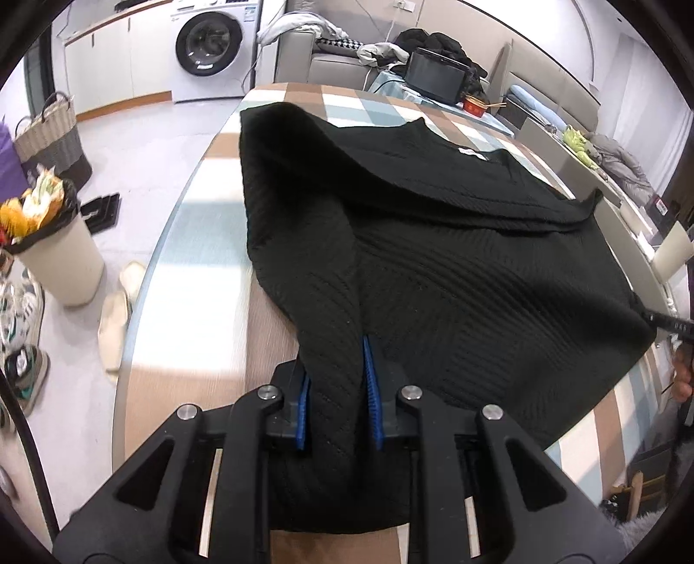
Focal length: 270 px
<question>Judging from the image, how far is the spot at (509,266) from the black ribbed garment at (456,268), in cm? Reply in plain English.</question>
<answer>~5.7 centimeters</answer>
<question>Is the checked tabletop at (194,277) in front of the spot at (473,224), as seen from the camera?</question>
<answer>Yes.</answer>
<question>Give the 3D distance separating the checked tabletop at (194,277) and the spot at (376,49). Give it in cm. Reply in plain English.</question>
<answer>~205.3 centimeters</answer>
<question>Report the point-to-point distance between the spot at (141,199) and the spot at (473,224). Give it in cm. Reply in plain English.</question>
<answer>They're about 137.4 centimeters apart.</answer>
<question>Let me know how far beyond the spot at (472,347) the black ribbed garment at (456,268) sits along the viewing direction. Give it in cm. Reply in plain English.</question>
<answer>Around 2.5 centimeters deeper.</answer>
